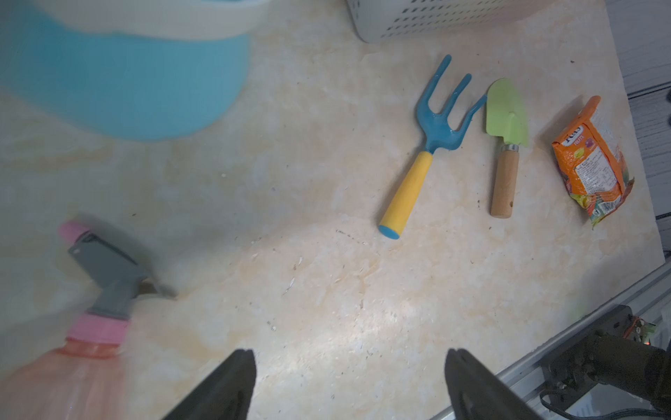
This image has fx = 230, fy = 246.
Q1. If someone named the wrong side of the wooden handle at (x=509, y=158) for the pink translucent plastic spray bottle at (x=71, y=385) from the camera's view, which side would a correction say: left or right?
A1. left

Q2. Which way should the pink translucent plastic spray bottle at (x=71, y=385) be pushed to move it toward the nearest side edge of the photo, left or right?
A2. left

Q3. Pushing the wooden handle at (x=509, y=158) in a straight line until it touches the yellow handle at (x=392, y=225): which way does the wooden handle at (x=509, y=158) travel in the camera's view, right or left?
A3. left

